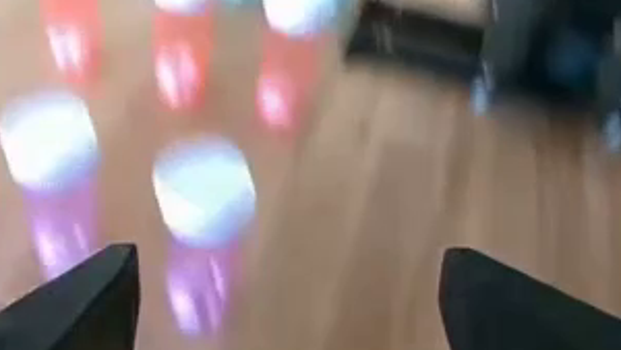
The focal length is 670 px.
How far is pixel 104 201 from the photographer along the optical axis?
9.95 inches

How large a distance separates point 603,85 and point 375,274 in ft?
0.864

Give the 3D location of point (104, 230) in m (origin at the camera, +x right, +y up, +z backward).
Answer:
(-0.077, -0.021, -0.243)

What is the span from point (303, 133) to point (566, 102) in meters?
0.332

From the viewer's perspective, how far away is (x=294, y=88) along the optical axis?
28.3 centimetres

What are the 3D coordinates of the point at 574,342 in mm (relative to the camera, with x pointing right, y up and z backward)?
(29, -18, -77)

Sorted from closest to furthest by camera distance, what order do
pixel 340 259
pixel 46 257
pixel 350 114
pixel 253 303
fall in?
pixel 46 257 → pixel 253 303 → pixel 340 259 → pixel 350 114

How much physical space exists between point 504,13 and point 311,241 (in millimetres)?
298

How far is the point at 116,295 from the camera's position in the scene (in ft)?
0.287

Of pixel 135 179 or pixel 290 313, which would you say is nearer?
pixel 135 179

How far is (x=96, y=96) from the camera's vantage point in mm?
289

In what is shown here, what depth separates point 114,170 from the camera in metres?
0.264

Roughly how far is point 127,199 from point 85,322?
0.185 m

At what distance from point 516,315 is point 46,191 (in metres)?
0.145

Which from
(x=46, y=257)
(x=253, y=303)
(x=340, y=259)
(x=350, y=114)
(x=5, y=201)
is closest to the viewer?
(x=46, y=257)

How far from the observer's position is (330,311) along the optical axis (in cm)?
41.0

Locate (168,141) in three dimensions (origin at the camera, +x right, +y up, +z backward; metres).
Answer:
(-0.060, 0.014, -0.278)

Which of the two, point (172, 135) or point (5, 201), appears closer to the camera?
point (5, 201)

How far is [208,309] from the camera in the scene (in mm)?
223

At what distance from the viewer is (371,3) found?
2.007 ft

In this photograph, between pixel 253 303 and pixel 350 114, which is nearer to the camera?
pixel 253 303

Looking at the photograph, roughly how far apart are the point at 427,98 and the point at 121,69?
314 mm

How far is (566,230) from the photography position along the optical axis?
484 mm
